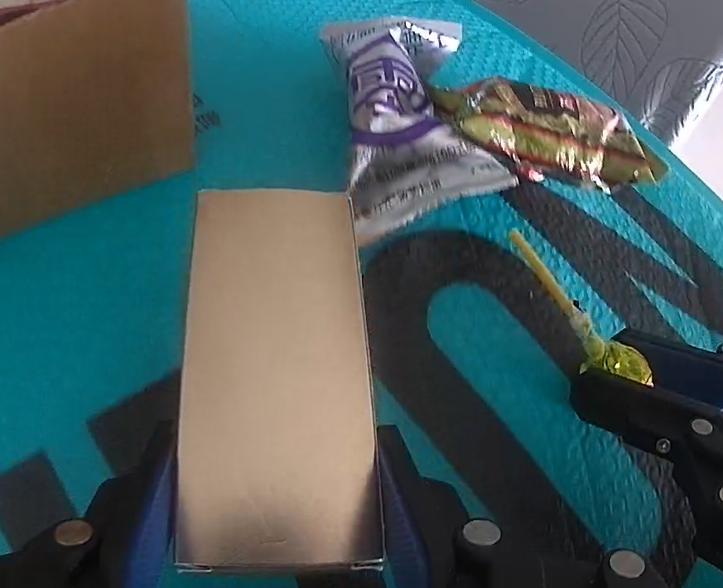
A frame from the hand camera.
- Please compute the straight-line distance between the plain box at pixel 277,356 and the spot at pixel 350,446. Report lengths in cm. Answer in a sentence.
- Measured in 3D, the distance from the plain box at pixel 277,356 to the spot at pixel 350,446 is 2.6 centimetres.
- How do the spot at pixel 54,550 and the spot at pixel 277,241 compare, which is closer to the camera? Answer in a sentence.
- Between the spot at pixel 54,550 and the spot at pixel 277,241, the lens is nearest to the spot at pixel 54,550.
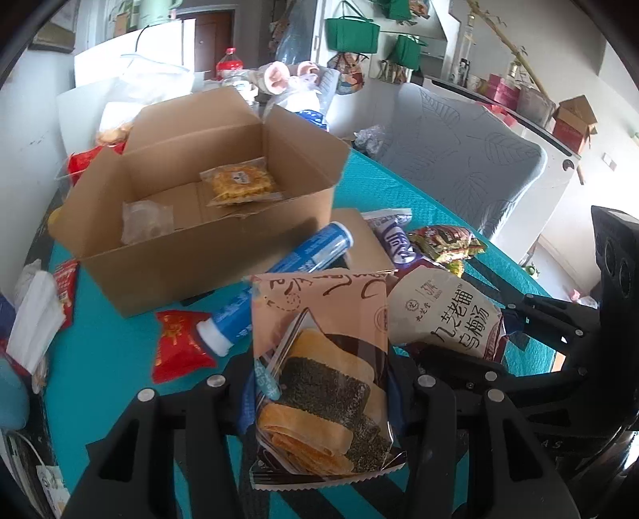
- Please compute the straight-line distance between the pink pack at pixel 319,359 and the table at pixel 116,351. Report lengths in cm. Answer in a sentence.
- Measured in 3D, the distance from the pink pack at pixel 319,359 to the table at pixel 116,351 is 21.1 centimetres.
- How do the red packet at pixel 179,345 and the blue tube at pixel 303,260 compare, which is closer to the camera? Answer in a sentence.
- Between the red packet at pixel 179,345 and the blue tube at pixel 303,260, the lens is nearest to the red packet.
